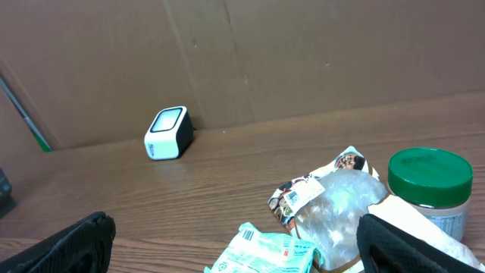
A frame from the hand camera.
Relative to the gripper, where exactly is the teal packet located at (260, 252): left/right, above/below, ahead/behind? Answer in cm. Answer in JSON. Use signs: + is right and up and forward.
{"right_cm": 2.1, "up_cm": -15.8, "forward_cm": 12.0}

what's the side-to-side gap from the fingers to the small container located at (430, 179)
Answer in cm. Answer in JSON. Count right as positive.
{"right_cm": 17.2}

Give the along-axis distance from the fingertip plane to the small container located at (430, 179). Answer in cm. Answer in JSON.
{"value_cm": 11.5}

